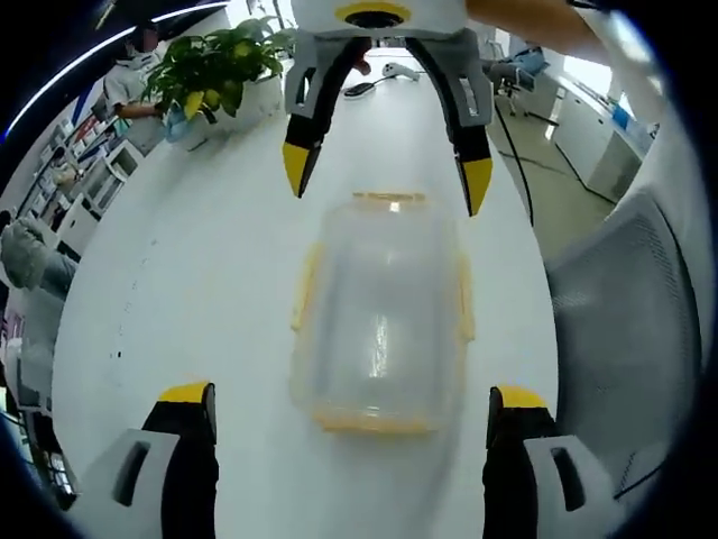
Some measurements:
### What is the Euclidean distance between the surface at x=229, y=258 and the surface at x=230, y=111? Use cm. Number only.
35.6

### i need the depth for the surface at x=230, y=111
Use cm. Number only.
35.8

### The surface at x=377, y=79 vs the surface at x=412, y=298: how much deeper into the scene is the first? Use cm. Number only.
32.6

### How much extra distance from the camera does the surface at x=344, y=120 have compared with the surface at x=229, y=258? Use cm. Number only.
13.5

